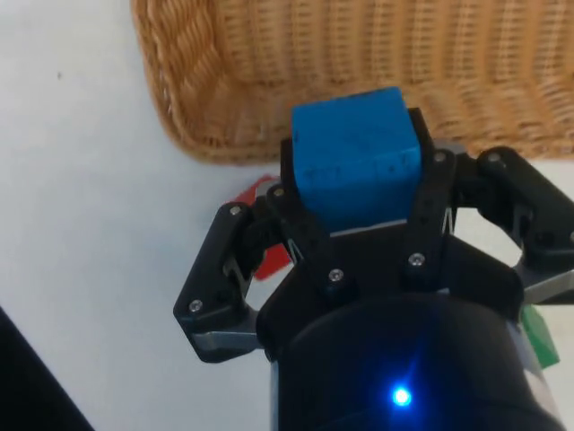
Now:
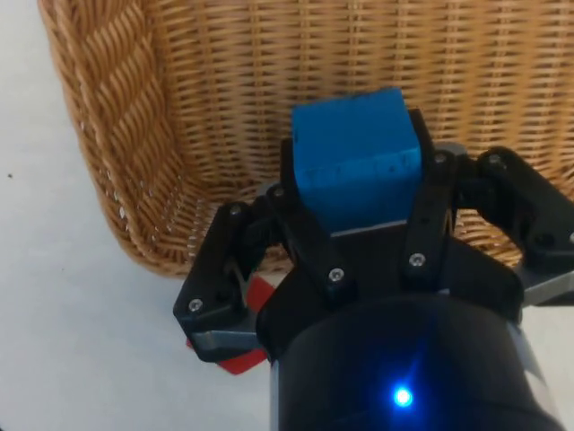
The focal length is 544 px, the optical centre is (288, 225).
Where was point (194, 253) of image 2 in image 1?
[229, 140]
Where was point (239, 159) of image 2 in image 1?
[273, 57]
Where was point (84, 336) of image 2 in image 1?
[118, 247]
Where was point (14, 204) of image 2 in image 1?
[61, 105]
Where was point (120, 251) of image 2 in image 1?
[156, 158]
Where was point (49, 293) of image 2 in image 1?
[88, 200]
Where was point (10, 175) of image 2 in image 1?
[59, 75]
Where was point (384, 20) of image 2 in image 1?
out of view
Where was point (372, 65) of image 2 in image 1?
out of view
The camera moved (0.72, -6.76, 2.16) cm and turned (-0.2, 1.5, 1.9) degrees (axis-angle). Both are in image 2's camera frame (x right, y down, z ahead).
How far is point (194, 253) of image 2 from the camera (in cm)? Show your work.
In image 1: (229, 140)
Lens distortion: small
With the camera's turn undone = (229, 140) rotated by (0.2, -1.5, -1.9) degrees = (212, 140)
Parallax in y = 140 - 253 = -113 px
Pixels from centre = 140 - 225 = -85 px
Depth = (focal length * move down - pixels from centre * move ahead) / parallax = (544 * (-6.76) - (-85) * 2.16) / (-113) = (-3677.44 - (-183.6)) / (-113) = -3493.84 / (-113) = 30.9 cm
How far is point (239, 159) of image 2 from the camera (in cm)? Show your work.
In image 1: (273, 57)
Lens distortion: small
With the camera's turn undone = (273, 57) rotated by (0.2, -1.5, -1.9) degrees = (253, 56)
Parallax in y = 56 - 159 = -103 px
Pixels from centre = 56 - 225 = -169 px
Depth = (focal length * move down - pixels from centre * move ahead) / parallax = (544 * (-6.76) - (-169) * 2.16) / (-103) = (-3677.44 - (-365.04)) / (-103) = -3312.4 / (-103) = 32.2 cm
